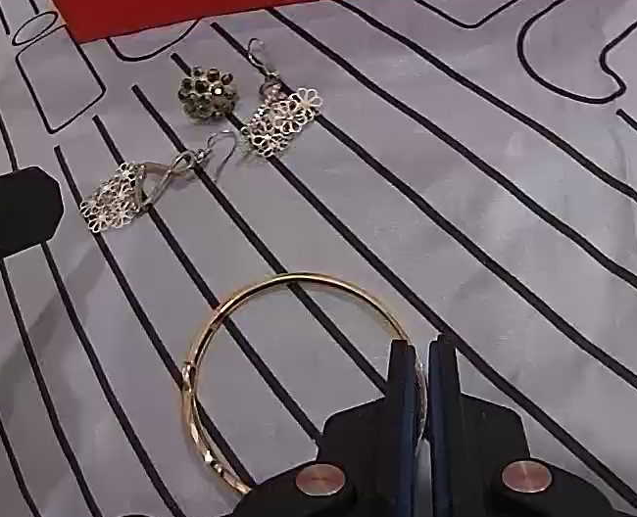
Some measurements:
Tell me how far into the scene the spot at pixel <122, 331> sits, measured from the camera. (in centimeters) The distance between the lens and the spot at pixel <122, 331> is 15.8 cm.
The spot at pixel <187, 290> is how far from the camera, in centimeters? In this image, the depth of the spot at pixel <187, 290> is roughly 15.8 cm.
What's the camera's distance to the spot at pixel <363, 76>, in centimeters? The spot at pixel <363, 76> has a depth from the camera of 17.9 cm.
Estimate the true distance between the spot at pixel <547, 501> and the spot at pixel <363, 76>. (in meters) In the real scene, the spot at pixel <547, 501> and the spot at pixel <363, 76> are separated by 0.140 m, point to point.
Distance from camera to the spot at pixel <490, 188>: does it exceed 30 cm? Nope
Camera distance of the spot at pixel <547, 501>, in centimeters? Relative to the camera, the spot at pixel <547, 501> sits at a depth of 7.0 cm.
